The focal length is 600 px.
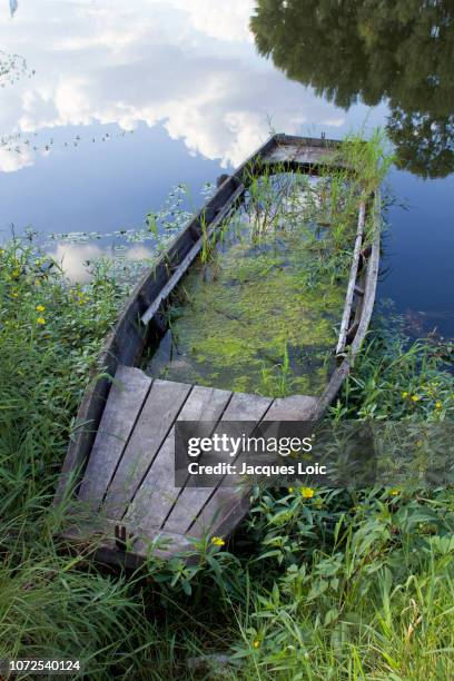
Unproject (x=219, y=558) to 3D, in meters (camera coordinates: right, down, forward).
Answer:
(-0.03, 0.79, 2.17)

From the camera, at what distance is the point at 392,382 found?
326cm

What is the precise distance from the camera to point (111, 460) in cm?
253

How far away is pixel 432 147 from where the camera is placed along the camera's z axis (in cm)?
606

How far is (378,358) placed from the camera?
3516 millimetres

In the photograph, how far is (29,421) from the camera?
101 inches

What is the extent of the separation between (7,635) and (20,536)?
1.46ft

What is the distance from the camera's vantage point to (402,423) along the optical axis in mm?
2629

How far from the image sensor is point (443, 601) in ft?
5.59

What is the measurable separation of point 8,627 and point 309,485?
46.2 inches

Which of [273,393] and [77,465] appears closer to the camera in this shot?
[77,465]

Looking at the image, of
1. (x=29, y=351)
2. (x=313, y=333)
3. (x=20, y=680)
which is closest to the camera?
(x=20, y=680)

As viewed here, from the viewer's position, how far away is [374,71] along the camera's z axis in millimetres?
7719

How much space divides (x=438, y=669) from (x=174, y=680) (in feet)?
2.90

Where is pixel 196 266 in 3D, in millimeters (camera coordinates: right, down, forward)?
(-220, -533, 4293)

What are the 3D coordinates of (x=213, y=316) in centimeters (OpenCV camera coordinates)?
(-9, -15, 383)

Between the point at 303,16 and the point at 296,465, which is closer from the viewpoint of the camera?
the point at 296,465

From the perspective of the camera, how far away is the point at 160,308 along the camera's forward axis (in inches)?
147

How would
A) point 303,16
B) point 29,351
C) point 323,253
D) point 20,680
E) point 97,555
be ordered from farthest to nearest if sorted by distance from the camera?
point 303,16
point 323,253
point 29,351
point 97,555
point 20,680

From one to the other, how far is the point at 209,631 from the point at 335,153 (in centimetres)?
463

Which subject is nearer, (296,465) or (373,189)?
(296,465)

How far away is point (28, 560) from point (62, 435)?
2.85 ft

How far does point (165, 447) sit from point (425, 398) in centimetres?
135
